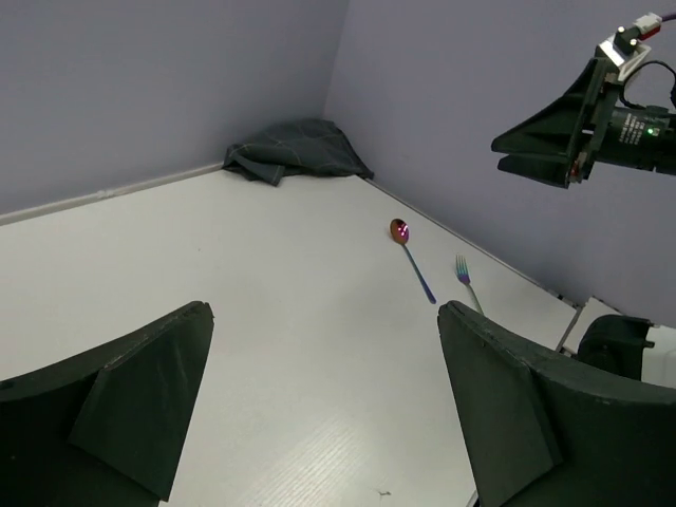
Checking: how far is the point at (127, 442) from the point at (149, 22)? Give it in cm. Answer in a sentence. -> The Euclidean distance from the point at (127, 442) to the point at (149, 22) measures 70.4 centimeters.
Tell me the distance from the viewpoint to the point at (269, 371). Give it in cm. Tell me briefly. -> The depth of the point at (269, 371) is 50.6 centimeters.
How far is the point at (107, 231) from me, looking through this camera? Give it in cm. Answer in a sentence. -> The estimated depth of the point at (107, 231) from the camera is 63.2 centimeters.
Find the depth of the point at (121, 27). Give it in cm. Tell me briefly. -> The point at (121, 27) sits 59.4 centimeters from the camera.
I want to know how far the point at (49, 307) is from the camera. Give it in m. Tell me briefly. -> The point at (49, 307) sits 0.504 meters from the camera.
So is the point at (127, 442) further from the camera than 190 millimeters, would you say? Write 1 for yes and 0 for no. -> 0
